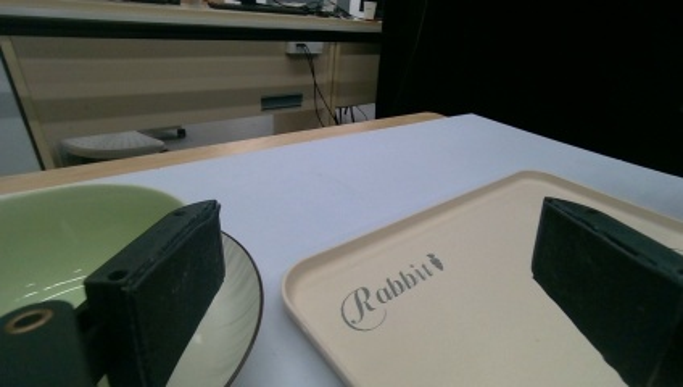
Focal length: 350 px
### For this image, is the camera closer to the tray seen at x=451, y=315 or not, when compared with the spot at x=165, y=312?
No

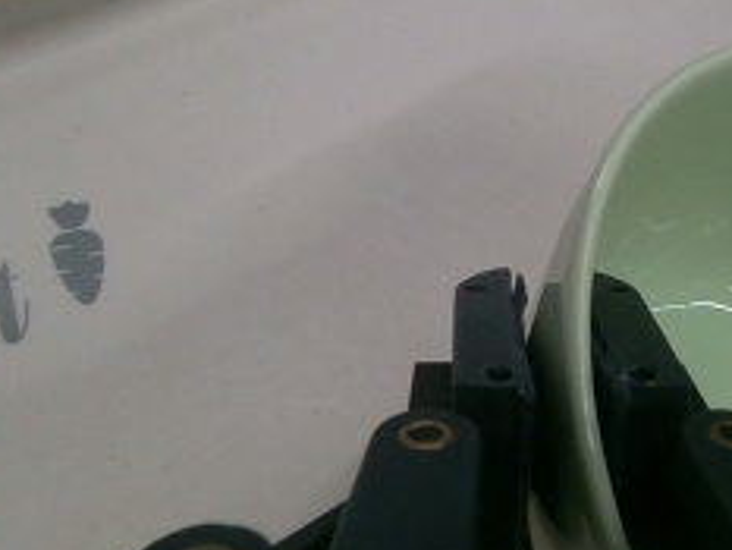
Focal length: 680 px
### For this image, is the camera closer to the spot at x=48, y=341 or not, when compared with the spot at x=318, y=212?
Yes

